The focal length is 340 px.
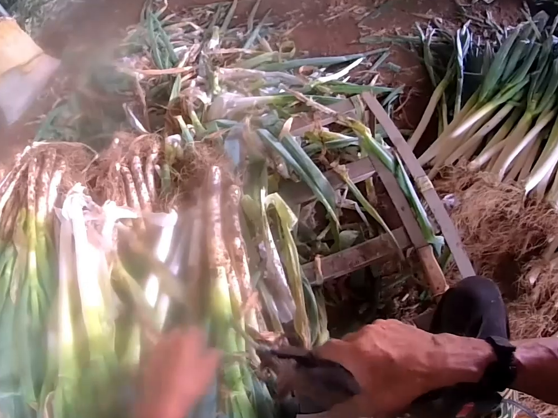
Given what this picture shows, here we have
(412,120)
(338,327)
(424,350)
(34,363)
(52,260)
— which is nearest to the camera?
(424,350)

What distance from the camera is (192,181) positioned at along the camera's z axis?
0.702m

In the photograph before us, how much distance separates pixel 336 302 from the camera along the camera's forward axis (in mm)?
855

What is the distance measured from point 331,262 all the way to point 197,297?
9.88 inches

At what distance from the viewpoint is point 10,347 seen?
37.4 centimetres

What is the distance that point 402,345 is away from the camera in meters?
0.294

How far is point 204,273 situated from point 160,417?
0.900ft

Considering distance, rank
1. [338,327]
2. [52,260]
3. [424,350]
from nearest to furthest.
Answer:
[424,350] < [52,260] < [338,327]

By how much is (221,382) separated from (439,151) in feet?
2.565

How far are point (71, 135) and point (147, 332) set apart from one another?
94.3cm

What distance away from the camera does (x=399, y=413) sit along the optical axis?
299 millimetres

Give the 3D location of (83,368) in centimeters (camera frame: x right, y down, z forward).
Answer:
(-25.9, 22.6, 38.0)

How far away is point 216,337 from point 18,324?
1.055 ft

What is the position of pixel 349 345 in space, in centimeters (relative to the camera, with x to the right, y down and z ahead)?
(7.1, 12.5, 30.1)

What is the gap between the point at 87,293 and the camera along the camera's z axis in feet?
1.472

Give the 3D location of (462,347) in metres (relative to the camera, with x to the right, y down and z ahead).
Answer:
(0.188, 0.127, 0.281)

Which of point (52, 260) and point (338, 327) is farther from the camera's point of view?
point (338, 327)

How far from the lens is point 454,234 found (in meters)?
0.583

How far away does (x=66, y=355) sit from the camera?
0.389 metres

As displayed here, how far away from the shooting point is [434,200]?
0.627m

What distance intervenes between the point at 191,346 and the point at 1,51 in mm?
1782

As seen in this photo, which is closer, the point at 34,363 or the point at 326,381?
the point at 326,381

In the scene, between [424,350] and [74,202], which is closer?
[424,350]
